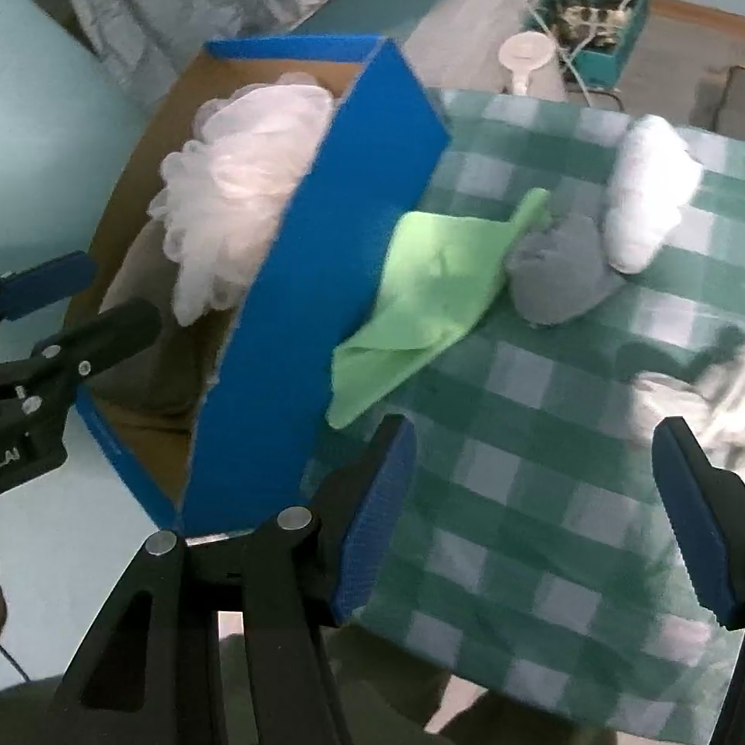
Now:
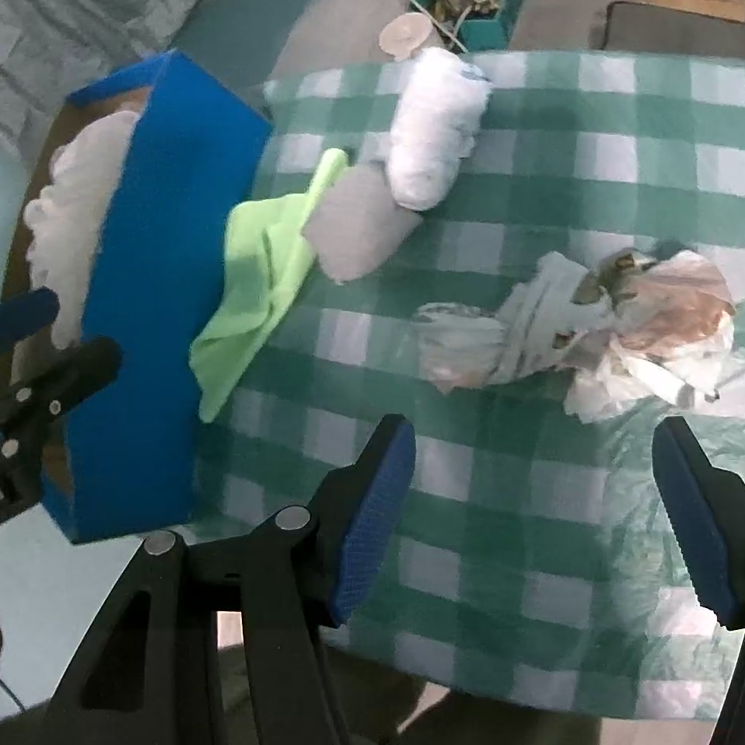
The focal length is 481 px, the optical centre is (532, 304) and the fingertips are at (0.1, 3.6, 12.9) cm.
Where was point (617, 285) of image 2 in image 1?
out of view
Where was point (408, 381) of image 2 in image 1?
[586, 432]
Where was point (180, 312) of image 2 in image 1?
[331, 312]
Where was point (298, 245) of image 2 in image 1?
[489, 276]
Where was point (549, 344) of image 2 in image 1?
[744, 426]
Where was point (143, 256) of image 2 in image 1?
[314, 250]
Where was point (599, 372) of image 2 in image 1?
out of view
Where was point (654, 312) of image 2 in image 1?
out of view
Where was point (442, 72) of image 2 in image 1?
[668, 145]
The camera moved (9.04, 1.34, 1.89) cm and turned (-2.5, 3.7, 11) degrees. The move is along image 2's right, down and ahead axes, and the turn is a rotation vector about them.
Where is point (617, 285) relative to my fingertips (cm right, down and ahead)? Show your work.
In image 1: out of view, so can't triangulate
Estimated depth: about 21.2 cm
Right of the camera = (x - centre x) * depth / focal length = (617 - 532) * 21.2 / 481 = 3.7 cm
Down from the camera = (y - centre y) * depth / focal length = (285 - 304) * 21.2 / 481 = -0.8 cm
From the fingertips = (right, down, depth) - fingertips = (3.7, -0.8, 21.2) - (0.1, 3.6, 12.9) = (3.6, -4.4, 8.3) cm
Between the fingers? no
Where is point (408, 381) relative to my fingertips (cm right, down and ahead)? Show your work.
In image 1: (586, 432)
Lens distortion: small
Without the rotation = (586, 432) rotated by (2.5, -3.7, -11) degrees = (576, 400)
Disparity in x = 576 - 408 = 168 px
Pixels from centre = 576 - 532 = 44 px
Depth = (focal length * move right - pixels from centre * move ahead) / disparity = (481 * 9.04 - 44 * 1.89) / 168 = (4348.24 - 83.16) / 168 = 4265.08 / 168 = 25.4 cm
Right of the camera: about -6.7 cm
Down from the camera: about 4.2 cm
From the fingertips = (right, down, depth) - fingertips = (-6.7, 4.2, 25.4) - (0.1, 3.6, 12.9) = (-6.8, 0.6, 12.5) cm
Between the fingers? no
